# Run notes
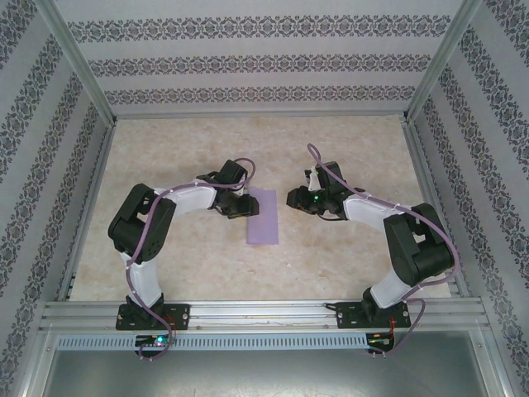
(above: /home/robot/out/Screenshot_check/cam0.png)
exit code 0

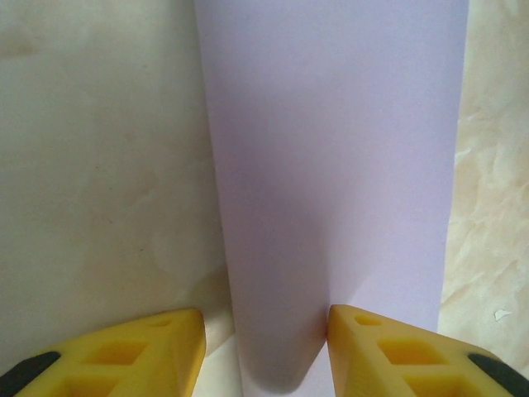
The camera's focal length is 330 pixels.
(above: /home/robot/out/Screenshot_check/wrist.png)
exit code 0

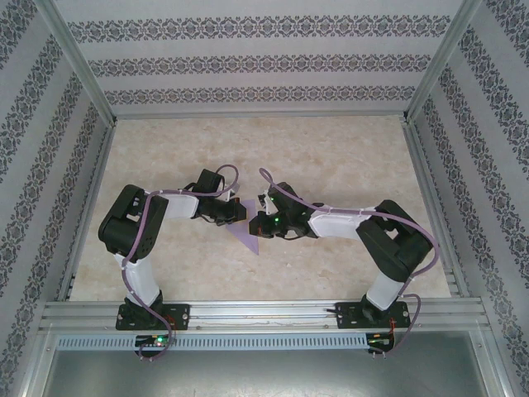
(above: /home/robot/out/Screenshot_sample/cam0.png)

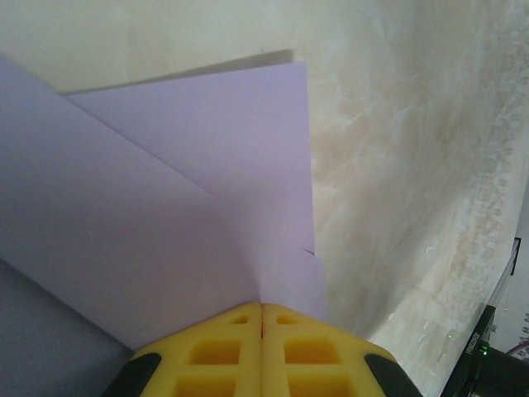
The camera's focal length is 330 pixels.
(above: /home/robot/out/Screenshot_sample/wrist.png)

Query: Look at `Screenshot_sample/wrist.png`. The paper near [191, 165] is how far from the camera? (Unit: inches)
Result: 2.7 in
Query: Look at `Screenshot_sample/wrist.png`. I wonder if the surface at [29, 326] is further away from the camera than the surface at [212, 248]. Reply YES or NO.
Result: NO
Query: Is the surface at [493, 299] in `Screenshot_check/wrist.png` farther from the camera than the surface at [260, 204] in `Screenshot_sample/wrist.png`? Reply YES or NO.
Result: YES
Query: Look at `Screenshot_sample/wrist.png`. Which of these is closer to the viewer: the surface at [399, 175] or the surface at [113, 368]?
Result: the surface at [113, 368]
